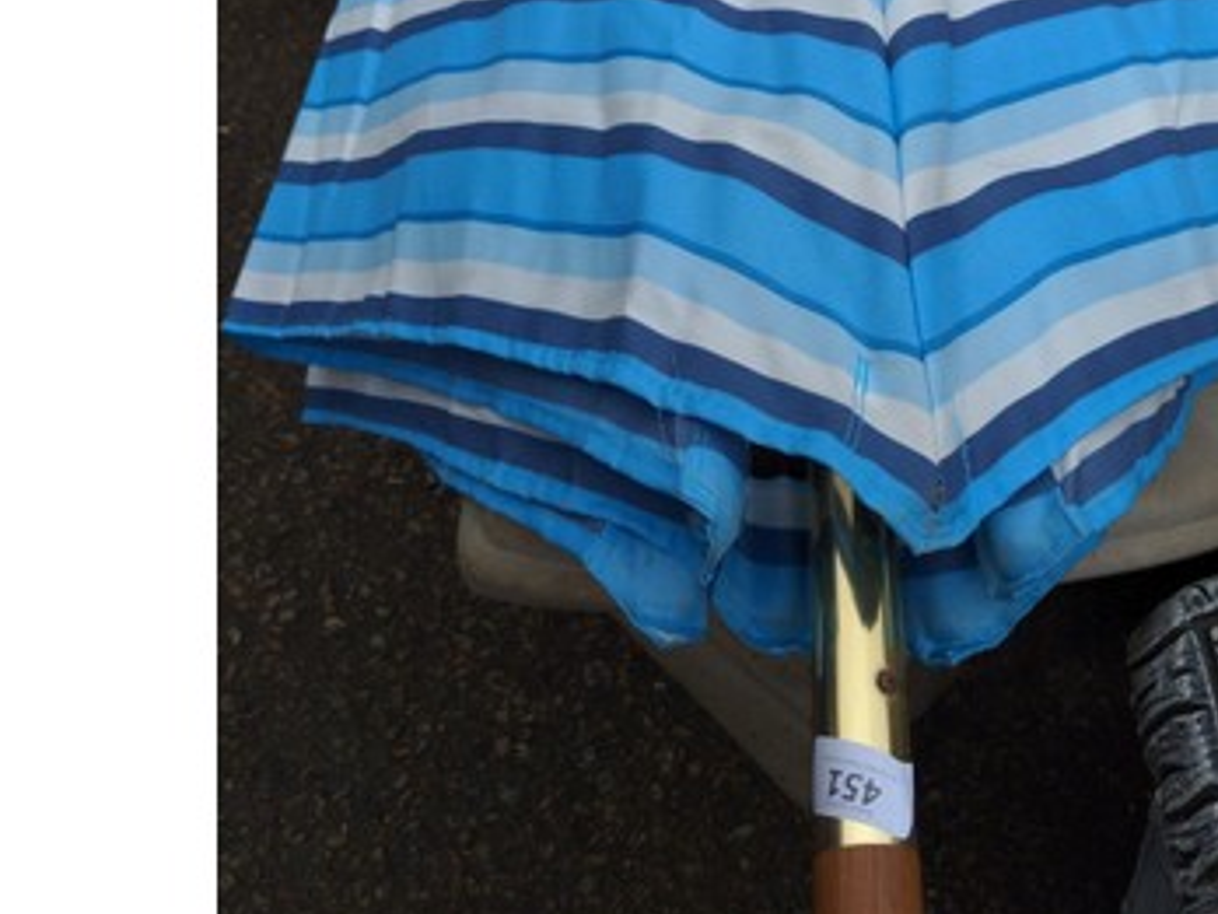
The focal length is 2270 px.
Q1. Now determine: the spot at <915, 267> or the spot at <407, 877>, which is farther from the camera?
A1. The spot at <407, 877>

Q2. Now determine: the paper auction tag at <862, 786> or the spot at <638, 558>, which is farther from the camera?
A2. The spot at <638, 558>

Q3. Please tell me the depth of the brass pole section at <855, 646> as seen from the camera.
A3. ~87.9 centimeters

